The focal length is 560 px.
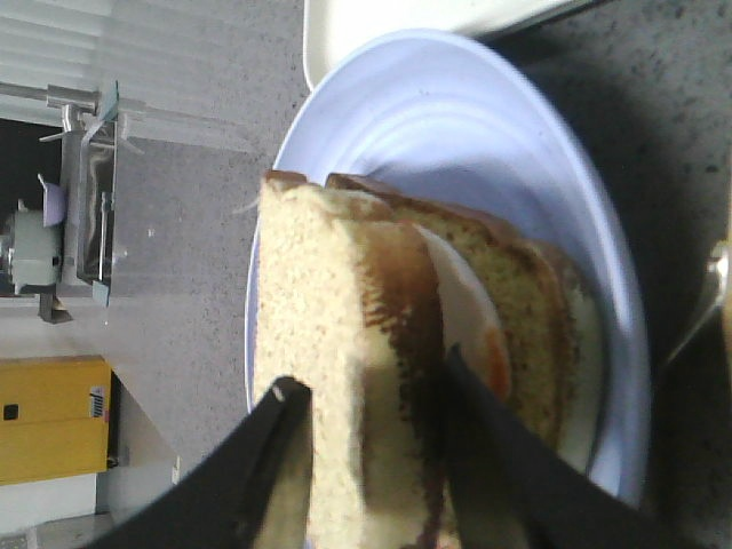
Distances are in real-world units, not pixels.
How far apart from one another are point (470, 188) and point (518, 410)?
8.5 cm

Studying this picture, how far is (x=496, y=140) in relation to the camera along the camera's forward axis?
0.584ft

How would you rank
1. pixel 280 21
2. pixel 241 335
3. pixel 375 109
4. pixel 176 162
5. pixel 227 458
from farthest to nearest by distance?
pixel 176 162
pixel 241 335
pixel 280 21
pixel 375 109
pixel 227 458

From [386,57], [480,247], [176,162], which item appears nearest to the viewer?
[480,247]

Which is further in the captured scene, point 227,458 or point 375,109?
point 375,109

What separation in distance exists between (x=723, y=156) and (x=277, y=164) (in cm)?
18.9

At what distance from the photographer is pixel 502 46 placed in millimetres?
191

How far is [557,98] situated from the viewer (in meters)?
0.17

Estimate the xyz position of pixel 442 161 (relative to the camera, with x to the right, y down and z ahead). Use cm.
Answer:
(3.0, -3.7, 21.1)

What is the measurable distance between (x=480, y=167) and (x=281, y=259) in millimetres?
76

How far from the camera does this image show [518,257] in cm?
15.2

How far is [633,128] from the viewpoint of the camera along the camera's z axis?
149 mm

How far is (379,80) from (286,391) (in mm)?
148

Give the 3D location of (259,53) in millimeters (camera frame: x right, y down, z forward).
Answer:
(-70, -141, 383)

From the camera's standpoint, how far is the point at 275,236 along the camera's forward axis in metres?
0.17

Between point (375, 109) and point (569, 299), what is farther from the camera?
point (375, 109)

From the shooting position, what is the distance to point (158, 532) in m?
0.07

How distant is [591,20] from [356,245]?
101 millimetres

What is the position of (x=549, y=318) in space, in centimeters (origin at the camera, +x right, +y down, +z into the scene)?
(4.8, 1.5, 14.4)

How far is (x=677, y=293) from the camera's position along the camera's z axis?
137mm

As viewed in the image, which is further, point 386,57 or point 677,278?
point 386,57

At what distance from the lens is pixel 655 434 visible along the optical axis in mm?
134

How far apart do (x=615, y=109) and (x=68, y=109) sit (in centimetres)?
124.6
